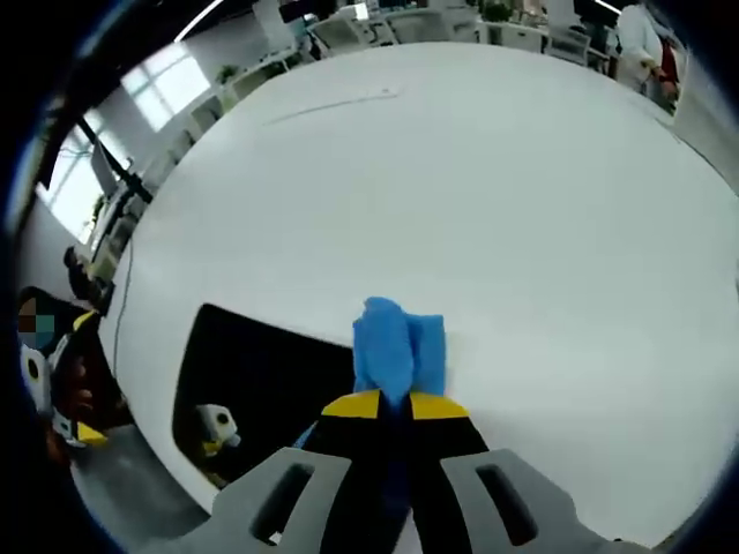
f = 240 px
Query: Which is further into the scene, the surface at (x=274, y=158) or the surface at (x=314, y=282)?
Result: The surface at (x=274, y=158)
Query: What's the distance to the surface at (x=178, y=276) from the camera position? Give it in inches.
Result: 9.2 inches
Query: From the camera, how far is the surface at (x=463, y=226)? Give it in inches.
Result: 6.7 inches
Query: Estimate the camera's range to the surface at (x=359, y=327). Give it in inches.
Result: 4.6 inches
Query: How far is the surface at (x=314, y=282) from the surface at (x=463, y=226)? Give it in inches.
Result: 4.7 inches
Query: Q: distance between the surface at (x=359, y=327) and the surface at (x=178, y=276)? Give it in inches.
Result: 11.0 inches
